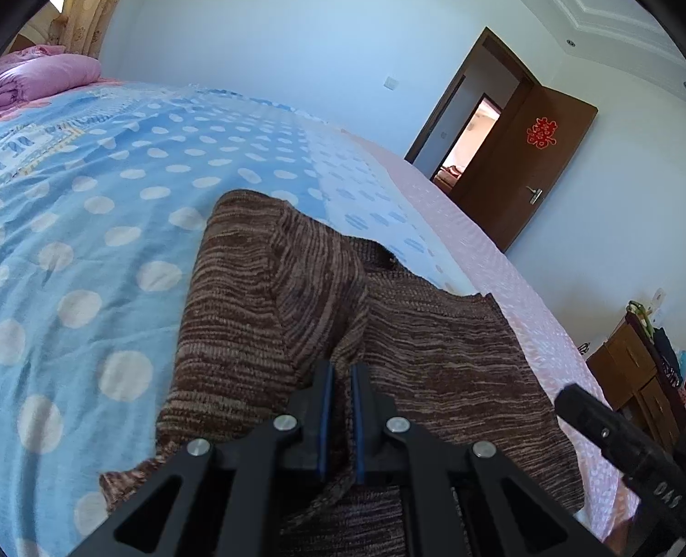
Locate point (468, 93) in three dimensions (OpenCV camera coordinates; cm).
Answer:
(186.2, -280.6, 321.9)

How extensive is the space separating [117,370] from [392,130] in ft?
7.646

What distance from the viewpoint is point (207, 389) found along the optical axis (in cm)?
9.2

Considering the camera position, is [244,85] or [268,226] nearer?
[268,226]

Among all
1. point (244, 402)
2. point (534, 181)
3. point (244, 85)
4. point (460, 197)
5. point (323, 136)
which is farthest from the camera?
point (460, 197)

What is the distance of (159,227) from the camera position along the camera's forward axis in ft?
0.596

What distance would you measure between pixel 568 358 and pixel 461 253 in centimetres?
28.1

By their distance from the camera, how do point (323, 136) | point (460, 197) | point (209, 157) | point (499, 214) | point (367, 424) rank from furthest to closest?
1. point (460, 197)
2. point (499, 214)
3. point (323, 136)
4. point (209, 157)
5. point (367, 424)

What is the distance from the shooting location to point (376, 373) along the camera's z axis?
14.5 centimetres

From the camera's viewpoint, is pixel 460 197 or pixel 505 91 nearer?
pixel 460 197

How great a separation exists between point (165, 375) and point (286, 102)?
6.877 ft

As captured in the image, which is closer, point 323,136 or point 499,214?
point 323,136

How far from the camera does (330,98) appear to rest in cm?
175.5

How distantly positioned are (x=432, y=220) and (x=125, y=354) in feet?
1.748

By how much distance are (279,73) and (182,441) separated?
214.0 cm

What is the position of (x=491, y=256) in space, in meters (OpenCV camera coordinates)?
(0.329, -0.053, 0.562)

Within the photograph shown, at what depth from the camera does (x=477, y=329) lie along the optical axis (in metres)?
0.234

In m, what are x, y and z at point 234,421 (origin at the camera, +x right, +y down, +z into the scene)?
(-0.041, 0.054, 0.091)

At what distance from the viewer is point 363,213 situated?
36.0 cm

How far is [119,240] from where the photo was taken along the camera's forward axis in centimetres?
15.3

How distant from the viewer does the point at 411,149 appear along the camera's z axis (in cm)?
216.1

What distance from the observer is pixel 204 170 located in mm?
279

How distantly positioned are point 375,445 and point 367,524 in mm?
68
